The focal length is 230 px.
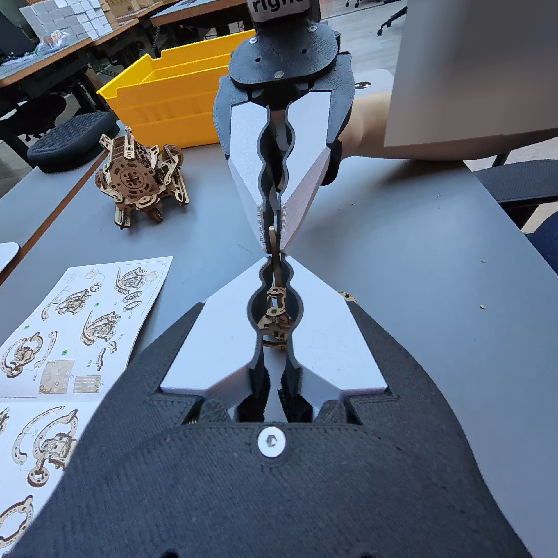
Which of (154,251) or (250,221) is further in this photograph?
(154,251)

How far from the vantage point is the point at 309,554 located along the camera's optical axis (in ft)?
0.121

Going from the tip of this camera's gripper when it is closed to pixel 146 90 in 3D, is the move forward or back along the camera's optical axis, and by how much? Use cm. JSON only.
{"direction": "forward", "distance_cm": 19.6}

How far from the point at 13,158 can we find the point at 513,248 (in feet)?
14.847

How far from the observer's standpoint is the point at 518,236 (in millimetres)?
213

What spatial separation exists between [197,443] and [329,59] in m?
0.200

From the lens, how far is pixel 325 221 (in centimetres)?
26.4

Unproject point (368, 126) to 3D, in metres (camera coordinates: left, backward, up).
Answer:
(-0.087, -0.227, 0.148)

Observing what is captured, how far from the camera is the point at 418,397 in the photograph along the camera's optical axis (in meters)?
0.062

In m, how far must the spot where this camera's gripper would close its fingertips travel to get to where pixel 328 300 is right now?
0.064

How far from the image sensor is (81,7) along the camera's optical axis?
2034 millimetres

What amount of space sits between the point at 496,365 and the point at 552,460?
0.168ft

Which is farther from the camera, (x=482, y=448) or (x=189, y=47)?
(x=189, y=47)

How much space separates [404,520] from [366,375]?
1.21 inches

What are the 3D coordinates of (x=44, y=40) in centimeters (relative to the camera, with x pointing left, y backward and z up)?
(178.2, -178.2, 181.7)

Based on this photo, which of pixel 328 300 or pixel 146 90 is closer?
pixel 328 300

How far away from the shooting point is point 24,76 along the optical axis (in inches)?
57.51

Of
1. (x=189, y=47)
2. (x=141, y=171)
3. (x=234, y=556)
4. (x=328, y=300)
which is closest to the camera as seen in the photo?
(x=234, y=556)

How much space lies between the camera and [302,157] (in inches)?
5.17

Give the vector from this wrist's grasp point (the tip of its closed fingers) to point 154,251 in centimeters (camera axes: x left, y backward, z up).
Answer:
(14.9, -12.9, 1.9)

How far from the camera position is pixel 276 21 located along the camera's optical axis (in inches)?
6.22

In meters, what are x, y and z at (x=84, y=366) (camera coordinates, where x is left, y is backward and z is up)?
(0.164, -0.197, -0.074)

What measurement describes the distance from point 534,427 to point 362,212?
0.212 m

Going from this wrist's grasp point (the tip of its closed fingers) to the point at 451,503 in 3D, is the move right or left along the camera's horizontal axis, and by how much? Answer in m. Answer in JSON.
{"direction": "right", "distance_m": 0.031}

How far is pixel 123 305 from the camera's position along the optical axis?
235 millimetres

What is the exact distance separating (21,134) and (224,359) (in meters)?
3.077

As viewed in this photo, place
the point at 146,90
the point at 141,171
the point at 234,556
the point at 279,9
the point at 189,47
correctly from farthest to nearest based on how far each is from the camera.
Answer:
1. the point at 189,47
2. the point at 146,90
3. the point at 141,171
4. the point at 279,9
5. the point at 234,556
